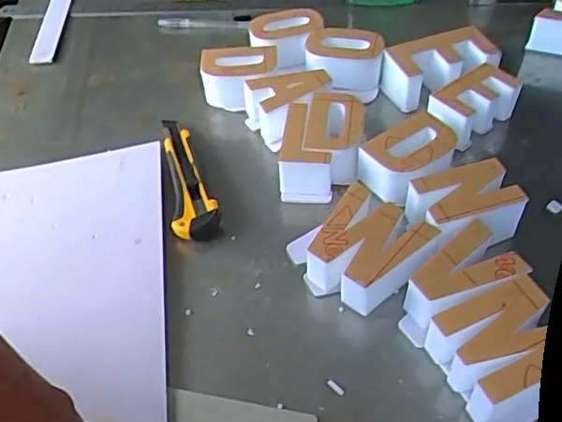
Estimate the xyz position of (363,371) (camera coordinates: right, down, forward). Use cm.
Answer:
(6.2, 12.0, 43.3)

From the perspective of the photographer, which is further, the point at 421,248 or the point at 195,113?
the point at 195,113

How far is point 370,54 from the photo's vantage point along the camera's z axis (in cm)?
63.3

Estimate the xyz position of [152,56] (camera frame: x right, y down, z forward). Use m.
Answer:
(-0.160, -0.191, 0.717)

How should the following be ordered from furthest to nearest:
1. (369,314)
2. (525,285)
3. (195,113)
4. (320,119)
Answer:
1. (195,113)
2. (320,119)
3. (369,314)
4. (525,285)

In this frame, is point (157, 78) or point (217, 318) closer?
point (217, 318)

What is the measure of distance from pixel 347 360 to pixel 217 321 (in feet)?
0.35

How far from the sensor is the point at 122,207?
0.55 m

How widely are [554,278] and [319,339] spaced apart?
0.23 metres

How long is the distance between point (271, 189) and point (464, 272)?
20.9cm

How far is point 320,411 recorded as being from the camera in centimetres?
41.1

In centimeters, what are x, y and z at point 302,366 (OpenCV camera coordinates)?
(1.6, 11.7, 43.5)

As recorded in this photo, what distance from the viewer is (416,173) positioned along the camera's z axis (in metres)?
0.50

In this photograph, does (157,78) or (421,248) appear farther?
(157,78)

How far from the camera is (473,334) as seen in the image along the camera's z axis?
0.40m

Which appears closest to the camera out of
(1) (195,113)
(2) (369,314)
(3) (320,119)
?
(2) (369,314)

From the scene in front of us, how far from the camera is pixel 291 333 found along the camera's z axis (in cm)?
45.7

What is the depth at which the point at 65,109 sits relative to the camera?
659mm

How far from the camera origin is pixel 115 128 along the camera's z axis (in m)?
0.61

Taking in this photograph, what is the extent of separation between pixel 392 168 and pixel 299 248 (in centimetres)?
10.8

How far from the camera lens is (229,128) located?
24.83 inches

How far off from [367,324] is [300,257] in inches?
3.18

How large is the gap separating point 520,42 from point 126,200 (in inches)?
19.73
